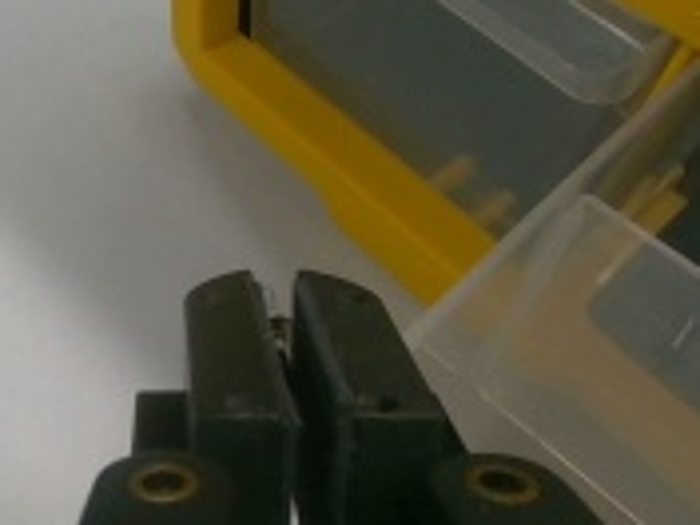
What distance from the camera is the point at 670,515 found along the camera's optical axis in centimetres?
22.5

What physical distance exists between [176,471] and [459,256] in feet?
0.553

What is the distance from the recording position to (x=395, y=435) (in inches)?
3.10

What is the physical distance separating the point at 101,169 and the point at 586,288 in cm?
16.0

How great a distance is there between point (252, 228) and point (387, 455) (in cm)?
18.7

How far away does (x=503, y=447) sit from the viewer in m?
0.233

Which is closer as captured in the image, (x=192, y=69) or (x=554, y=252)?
(x=554, y=252)

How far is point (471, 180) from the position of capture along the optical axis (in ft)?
0.768

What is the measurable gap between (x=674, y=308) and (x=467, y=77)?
0.084 m

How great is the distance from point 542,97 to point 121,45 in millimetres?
159

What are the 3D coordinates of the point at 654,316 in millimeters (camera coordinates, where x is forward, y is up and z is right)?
(159, -10, 51)

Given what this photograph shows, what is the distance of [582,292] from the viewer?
0.166 metres

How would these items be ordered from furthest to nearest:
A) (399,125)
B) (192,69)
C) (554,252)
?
1. (192,69)
2. (399,125)
3. (554,252)

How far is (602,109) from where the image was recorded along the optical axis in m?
0.188

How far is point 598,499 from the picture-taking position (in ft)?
0.748

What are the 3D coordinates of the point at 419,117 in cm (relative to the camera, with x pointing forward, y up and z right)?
(23.6, 3.8, 1.7)

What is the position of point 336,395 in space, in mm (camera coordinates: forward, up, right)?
(82, -13, -2)

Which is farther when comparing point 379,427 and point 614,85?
point 614,85

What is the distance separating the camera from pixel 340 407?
0.080 metres

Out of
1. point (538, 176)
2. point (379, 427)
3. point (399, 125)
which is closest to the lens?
point (379, 427)

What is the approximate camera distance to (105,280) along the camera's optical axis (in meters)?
0.243

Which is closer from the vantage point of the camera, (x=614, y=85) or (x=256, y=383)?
(x=256, y=383)

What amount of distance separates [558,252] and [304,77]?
0.404 feet
